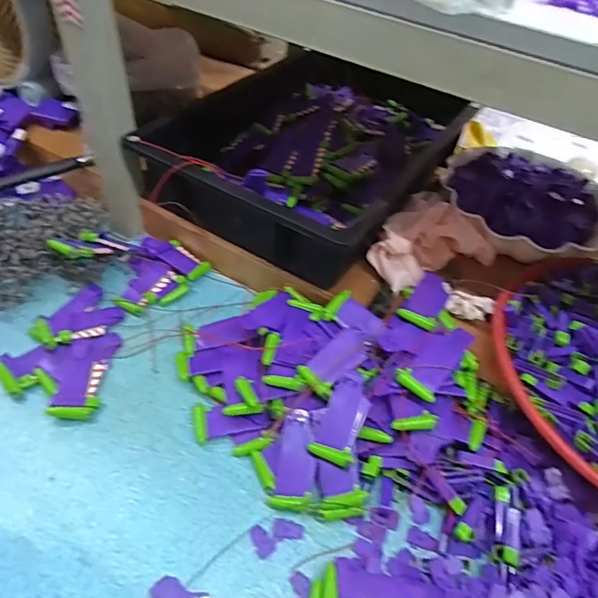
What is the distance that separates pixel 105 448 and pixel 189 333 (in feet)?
0.492

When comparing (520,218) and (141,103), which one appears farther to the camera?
(141,103)

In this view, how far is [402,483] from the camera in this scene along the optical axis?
44.5 cm

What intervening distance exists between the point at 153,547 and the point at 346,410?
0.676 feet

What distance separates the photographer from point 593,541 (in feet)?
1.316

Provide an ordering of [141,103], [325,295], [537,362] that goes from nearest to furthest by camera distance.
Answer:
[537,362]
[325,295]
[141,103]

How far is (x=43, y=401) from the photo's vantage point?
48.7 centimetres

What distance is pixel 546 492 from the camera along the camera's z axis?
431 millimetres

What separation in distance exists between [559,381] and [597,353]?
0.059 metres

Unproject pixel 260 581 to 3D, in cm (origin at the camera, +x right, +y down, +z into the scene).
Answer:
(-3.2, 23.5, 39.9)

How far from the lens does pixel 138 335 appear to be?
1.791 feet

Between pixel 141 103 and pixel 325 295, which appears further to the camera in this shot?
pixel 141 103

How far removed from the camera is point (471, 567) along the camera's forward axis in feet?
1.348

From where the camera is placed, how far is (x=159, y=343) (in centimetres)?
54.1

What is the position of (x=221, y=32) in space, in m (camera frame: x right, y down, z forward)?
(-0.162, -0.555, 0.977)

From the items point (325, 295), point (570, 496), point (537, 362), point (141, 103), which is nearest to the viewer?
point (570, 496)

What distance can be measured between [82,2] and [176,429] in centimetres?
42.4

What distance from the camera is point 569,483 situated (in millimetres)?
425

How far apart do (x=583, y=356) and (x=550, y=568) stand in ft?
0.625

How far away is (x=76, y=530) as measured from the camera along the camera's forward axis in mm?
413

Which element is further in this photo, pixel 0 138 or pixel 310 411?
pixel 0 138

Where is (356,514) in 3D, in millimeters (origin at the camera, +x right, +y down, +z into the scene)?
(52, 195, 432)

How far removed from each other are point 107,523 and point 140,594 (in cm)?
6.7
